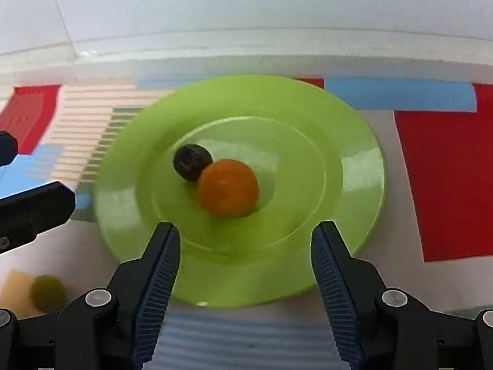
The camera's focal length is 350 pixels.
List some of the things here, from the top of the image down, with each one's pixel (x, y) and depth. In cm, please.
1. green plate: [314, 159]; 26.9 cm
2. dark round fruit: [189, 161]; 24.9 cm
3. orange fruit: [227, 188]; 22.4 cm
4. dark round fruit: [47, 293]; 18.7 cm

